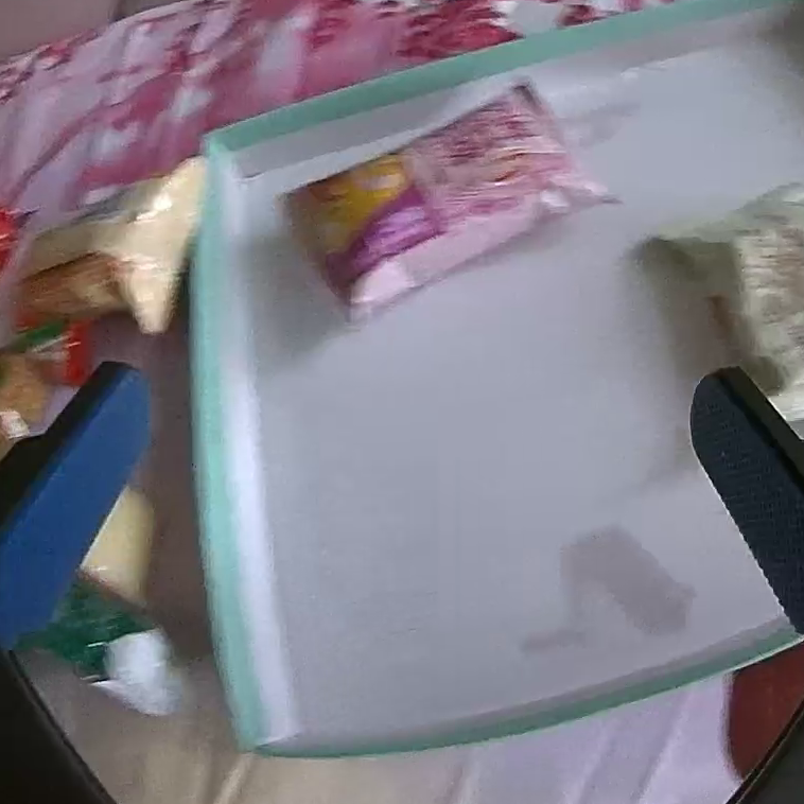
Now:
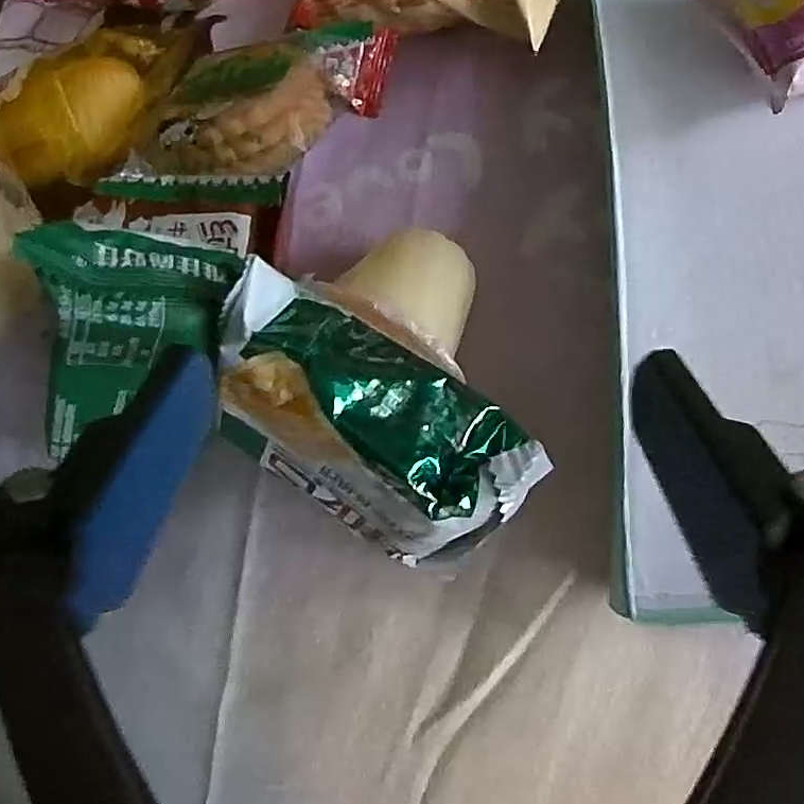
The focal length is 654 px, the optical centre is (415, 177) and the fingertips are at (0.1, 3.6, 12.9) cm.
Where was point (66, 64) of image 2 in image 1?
out of view
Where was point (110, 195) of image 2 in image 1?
out of view
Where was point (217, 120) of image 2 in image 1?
out of view
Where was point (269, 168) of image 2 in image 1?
out of view
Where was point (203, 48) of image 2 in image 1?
out of view
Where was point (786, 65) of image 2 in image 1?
[348, 289]
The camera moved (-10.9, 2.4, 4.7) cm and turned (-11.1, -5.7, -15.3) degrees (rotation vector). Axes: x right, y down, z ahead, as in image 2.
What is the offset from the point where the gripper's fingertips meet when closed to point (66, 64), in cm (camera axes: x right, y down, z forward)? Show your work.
Same point in image 1: out of view, so can't triangulate
Depth by eye ≈ 18.4 cm
Right of the camera ≈ -11.1 cm
Down from the camera ≈ -3.6 cm
From the fingertips = (right, down, depth) - fingertips = (-11.1, -3.6, 18.4) - (0.1, 3.6, 12.9) = (-11.2, -7.2, 5.5) cm
Between the fingers? no
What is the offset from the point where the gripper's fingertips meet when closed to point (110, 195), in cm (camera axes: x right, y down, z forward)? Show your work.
Same point in image 1: out of view, so can't triangulate
Depth by eye ≈ 17.9 cm
Right of the camera ≈ -9.1 cm
Down from the camera ≈ 0.5 cm
From the fingertips = (right, down, depth) - fingertips = (-9.1, 0.5, 17.9) - (0.1, 3.6, 12.9) = (-9.2, -3.1, 5.0) cm
Between the fingers? no
